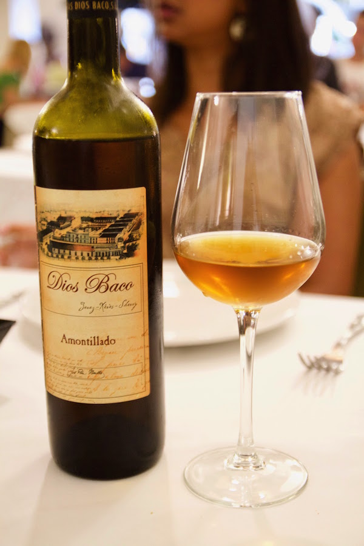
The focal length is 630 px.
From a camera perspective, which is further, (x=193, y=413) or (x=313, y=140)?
(x=313, y=140)

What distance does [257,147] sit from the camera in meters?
0.55

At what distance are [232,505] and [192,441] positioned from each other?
0.39 ft

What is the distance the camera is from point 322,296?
107cm

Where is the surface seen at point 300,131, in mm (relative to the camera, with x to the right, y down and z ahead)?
(105, -125, 558)

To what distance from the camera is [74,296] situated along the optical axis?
535 mm

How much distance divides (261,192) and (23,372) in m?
0.41

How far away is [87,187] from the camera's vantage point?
53 cm

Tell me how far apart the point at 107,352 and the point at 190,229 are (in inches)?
5.4

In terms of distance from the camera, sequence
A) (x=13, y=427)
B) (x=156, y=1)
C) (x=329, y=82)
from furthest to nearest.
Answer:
(x=329, y=82)
(x=156, y=1)
(x=13, y=427)

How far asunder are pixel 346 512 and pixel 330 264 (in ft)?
4.70

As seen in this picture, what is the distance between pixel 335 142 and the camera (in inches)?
75.2

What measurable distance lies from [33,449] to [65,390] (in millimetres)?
103

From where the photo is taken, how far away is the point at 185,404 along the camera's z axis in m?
0.72

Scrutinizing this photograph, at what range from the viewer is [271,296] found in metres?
0.58

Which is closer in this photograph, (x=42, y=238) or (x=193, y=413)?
(x=42, y=238)

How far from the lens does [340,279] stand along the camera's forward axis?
6.21 ft

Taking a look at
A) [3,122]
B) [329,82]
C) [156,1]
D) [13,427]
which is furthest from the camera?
[3,122]

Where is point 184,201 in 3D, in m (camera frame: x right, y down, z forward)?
(0.00, -0.07, 0.58)

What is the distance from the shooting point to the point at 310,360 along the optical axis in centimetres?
79

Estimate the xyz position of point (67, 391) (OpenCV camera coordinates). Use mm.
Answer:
(-102, 105, 559)

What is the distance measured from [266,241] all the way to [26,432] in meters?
0.32

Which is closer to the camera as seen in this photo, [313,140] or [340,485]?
[340,485]
